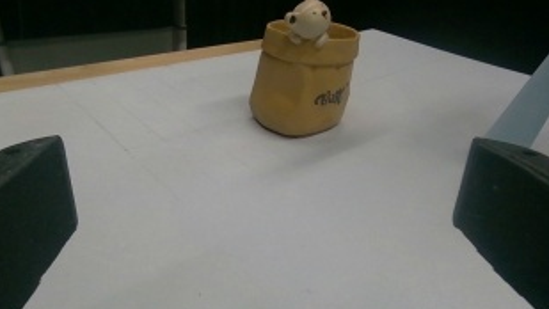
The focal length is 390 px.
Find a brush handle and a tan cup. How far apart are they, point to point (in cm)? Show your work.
Brush handle: at (517, 125), depth ≈ 26.4 cm
Tan cup: at (301, 84), depth ≈ 28.8 cm
Difference in the image plane ≈ 15.0 cm
Depth difference = 28.8 - 26.4 = 2.4 cm
Straight-line distance = sqrt(difference in the image plane^2 + depth difference^2) = sqrt(15.0^2 + 2.4^2) = 15.2 cm
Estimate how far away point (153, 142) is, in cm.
29.1
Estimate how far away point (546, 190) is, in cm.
6.8
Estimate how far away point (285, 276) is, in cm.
19.2
